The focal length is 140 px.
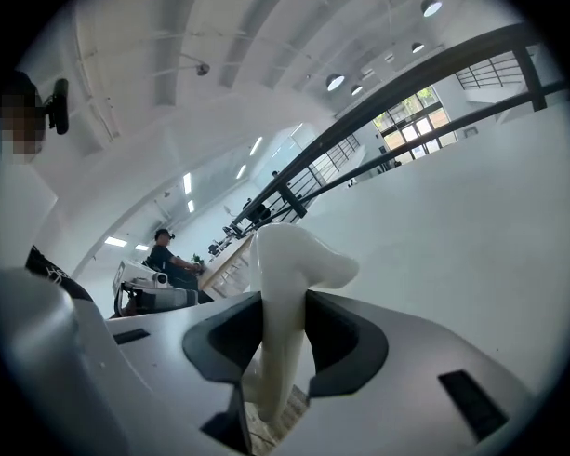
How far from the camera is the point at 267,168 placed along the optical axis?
6303 millimetres

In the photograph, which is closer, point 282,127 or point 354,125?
point 354,125

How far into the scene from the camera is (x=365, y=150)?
5353 millimetres

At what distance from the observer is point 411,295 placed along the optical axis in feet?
0.438

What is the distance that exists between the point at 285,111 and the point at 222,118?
92.05 inches

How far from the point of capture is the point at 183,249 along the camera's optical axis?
5145 millimetres

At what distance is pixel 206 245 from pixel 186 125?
454.6 centimetres

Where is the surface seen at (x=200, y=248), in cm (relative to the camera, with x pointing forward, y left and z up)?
(539.3, 353.8, -84.3)

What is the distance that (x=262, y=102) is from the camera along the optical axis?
3.353 metres

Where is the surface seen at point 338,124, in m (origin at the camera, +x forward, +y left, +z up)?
(0.541, -0.249, 0.481)

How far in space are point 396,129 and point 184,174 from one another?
26.408 feet

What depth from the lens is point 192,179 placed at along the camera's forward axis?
4.430 m

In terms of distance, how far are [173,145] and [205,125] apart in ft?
2.799

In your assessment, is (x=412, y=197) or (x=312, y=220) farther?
(x=312, y=220)

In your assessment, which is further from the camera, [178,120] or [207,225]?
[207,225]

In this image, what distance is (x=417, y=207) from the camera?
23.6 cm

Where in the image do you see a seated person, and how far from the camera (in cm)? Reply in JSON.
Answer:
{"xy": [163, 247], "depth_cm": 184.8}

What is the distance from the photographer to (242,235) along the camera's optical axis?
8.132 feet
